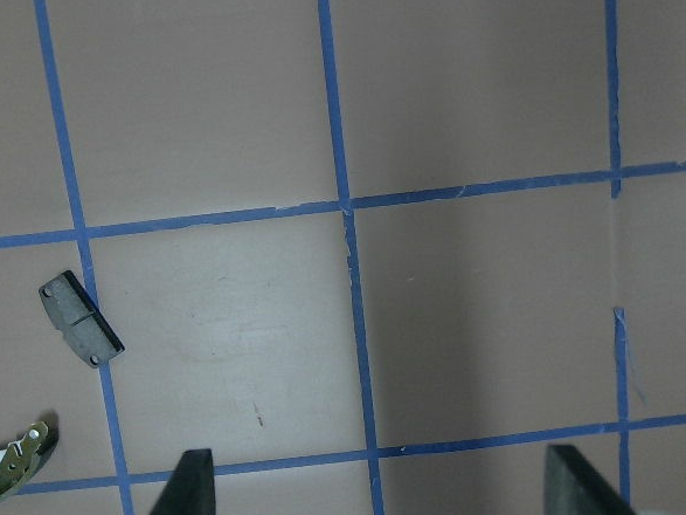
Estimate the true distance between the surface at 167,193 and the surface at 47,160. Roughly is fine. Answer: approx 109 millimeters
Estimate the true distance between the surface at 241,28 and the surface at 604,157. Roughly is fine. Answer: approx 338 millimeters
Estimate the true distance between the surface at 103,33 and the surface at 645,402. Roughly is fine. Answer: approx 595 millimeters
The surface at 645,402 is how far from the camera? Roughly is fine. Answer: Depth: 518 millimeters.
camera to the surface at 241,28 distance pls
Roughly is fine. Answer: It's about 464 millimeters away.
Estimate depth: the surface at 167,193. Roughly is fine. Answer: 481 millimeters, roughly.
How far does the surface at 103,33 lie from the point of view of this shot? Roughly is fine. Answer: I'd estimate 462 millimeters.
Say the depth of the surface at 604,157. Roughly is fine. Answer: Roughly 486 millimeters.
